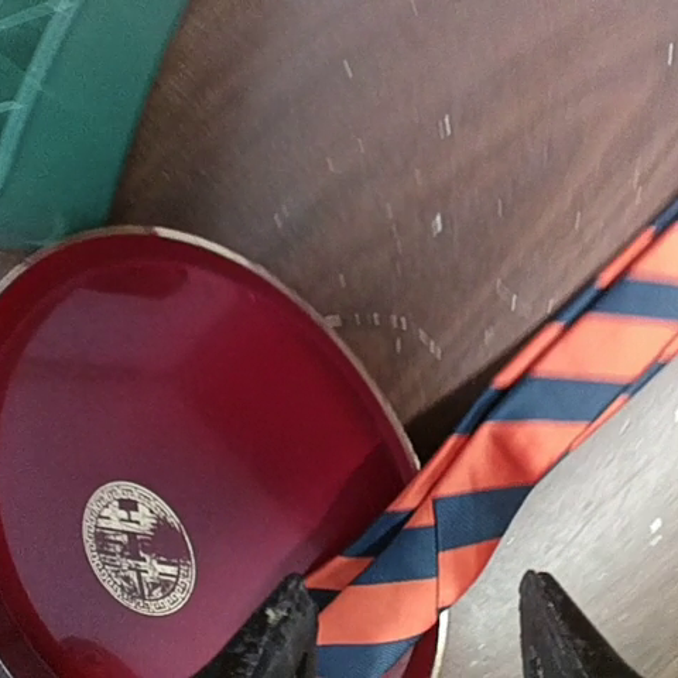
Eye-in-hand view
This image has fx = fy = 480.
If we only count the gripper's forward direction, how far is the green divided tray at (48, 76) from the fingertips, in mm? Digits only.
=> 101
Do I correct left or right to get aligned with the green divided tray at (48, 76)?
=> left
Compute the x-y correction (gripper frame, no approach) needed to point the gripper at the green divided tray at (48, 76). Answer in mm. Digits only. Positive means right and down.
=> -150, -133
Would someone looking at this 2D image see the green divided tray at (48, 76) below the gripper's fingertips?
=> no
